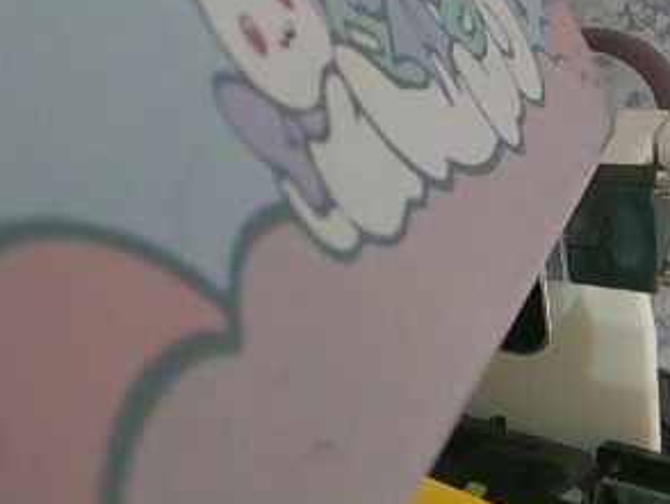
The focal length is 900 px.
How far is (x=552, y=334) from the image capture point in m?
0.162

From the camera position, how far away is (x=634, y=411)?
16.5 cm

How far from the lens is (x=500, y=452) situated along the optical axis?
0.158 meters

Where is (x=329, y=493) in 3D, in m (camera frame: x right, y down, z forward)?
(-0.001, 0.016, 0.062)

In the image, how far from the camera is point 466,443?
0.161 m

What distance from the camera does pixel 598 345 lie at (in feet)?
0.539

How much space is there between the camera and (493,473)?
0.507 ft

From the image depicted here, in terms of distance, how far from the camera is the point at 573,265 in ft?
0.525

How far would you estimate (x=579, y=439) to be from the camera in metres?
0.167

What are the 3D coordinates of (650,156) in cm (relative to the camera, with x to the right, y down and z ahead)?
(5.3, -1.7, 16.0)

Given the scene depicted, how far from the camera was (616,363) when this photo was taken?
0.165 m
